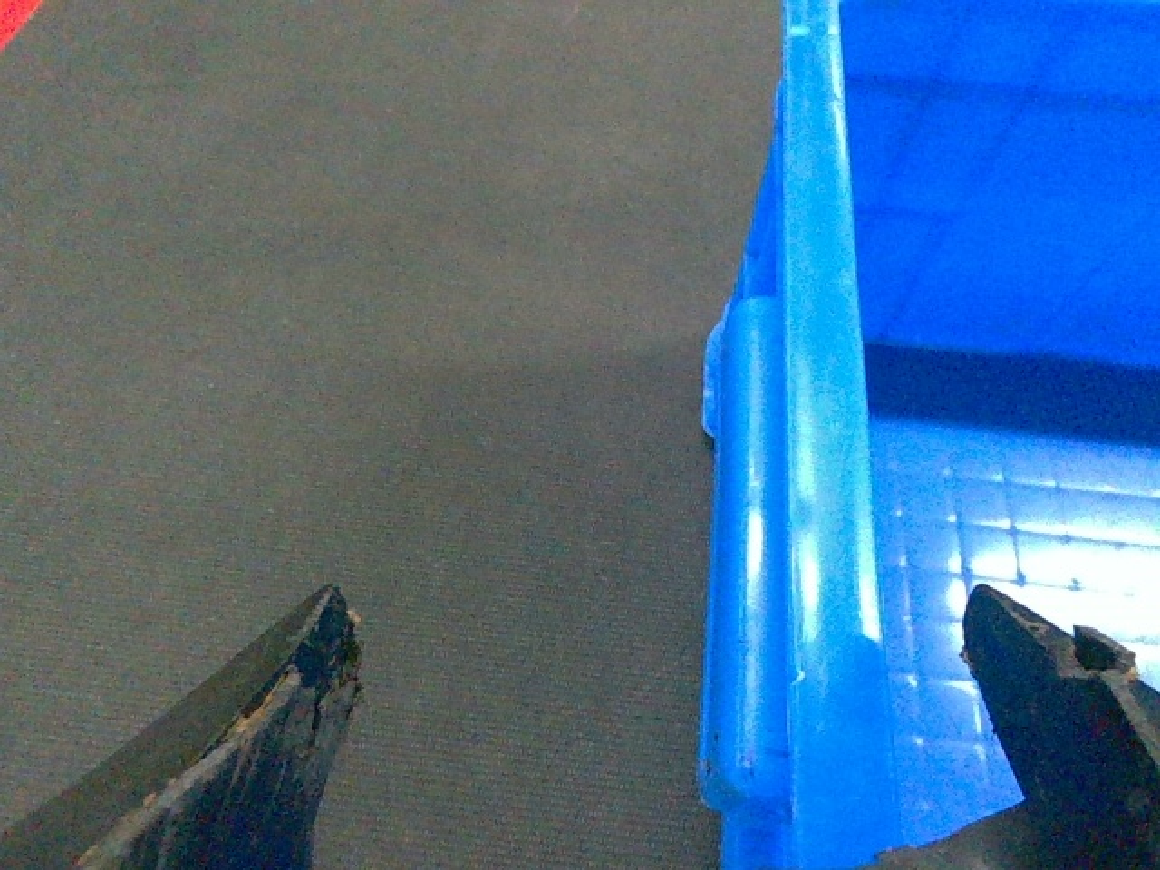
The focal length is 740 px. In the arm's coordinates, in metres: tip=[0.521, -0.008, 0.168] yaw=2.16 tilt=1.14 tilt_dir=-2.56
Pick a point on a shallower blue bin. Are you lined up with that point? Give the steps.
Shallower blue bin: at (988, 225)
Where the gripper would land if it went straight down: (630, 812)
Offset right in the image ~ 0.135 m
Offset up in the image ~ 0.178 m
Image right, in the arm's axes = (cos(yaw), sin(yaw)) = (cos(2.16), sin(2.16)) = (-0.556, 0.831)
Image up, in the arm's axes = (-sin(yaw), cos(yaw)) = (-0.831, -0.556)
Move = offset right * image right + offset up * image up = 0.135 * (-0.556, 0.831) + 0.178 * (-0.831, -0.556) = (-0.223, 0.013) m
New position = tip + move = (0.521, -0.008) + (-0.223, 0.013) = (0.298, 0.005) m
Distance to move = sqrt((-0.223)**2 + 0.013**2) = 0.223 m
Lined up (within 0.02 m)? 0.223 >= 0.02, so no
